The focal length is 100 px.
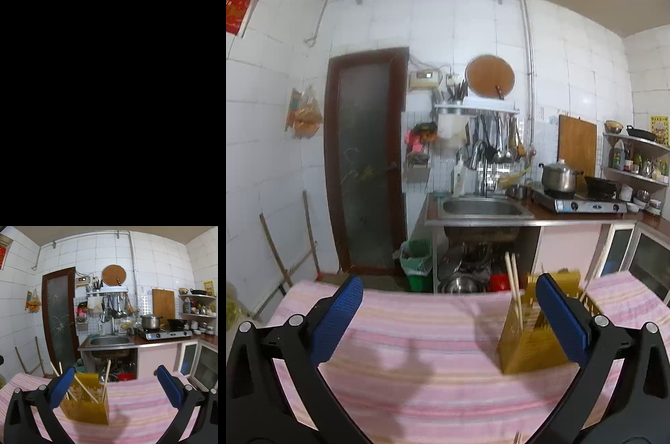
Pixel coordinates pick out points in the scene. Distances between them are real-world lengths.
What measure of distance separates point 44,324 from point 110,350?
1.29 meters

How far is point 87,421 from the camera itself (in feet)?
0.83

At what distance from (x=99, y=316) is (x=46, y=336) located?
1.03 metres

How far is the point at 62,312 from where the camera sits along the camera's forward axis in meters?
1.53

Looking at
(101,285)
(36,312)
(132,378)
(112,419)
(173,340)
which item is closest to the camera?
(112,419)

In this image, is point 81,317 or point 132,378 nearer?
point 132,378

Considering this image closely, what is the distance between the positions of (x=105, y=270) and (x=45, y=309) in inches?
46.08

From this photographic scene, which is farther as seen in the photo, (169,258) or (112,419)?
(169,258)

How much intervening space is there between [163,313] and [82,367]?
1.47 m

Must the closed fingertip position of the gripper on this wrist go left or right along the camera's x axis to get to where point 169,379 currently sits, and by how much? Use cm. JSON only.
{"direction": "right", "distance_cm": 4.6}

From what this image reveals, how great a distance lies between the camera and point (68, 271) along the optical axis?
1365mm

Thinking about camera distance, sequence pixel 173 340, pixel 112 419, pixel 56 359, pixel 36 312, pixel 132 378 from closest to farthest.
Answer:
pixel 112 419, pixel 173 340, pixel 132 378, pixel 36 312, pixel 56 359

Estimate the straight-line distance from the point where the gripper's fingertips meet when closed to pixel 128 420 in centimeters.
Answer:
28.7

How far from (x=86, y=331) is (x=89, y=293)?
575 millimetres

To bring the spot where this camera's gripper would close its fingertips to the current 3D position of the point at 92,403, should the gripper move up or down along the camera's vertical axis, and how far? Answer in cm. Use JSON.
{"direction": "down", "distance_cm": 14.1}

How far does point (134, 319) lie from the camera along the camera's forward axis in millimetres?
1508

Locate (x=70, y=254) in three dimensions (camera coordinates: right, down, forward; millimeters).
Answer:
(-687, -1376, 1288)

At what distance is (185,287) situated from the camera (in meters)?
1.40

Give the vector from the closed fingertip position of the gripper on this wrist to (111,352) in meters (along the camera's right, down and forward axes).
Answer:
(0.015, 0.153, 0.988)

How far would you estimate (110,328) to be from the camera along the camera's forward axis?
5.013ft

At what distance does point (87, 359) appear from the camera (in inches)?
44.69

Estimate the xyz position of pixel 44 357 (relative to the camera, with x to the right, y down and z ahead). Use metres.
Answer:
(-1.271, 0.433, 1.703)

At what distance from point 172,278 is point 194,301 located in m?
0.56

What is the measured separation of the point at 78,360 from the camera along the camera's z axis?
1517 mm

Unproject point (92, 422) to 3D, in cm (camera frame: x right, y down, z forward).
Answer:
(-6.2, 29.5, 25.2)

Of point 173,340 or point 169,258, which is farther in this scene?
point 169,258

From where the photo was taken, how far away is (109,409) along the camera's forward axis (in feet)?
1.05
